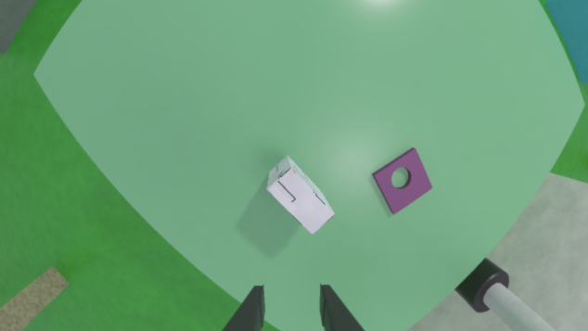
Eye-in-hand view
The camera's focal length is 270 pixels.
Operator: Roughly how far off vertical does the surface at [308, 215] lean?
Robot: Around 90°.
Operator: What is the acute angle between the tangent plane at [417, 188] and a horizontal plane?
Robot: Around 0°.
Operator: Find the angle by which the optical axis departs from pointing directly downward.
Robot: Around 10°.
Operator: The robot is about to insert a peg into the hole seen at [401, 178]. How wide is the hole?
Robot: Around 1 in.
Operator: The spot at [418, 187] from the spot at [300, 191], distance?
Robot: Around 7 in.
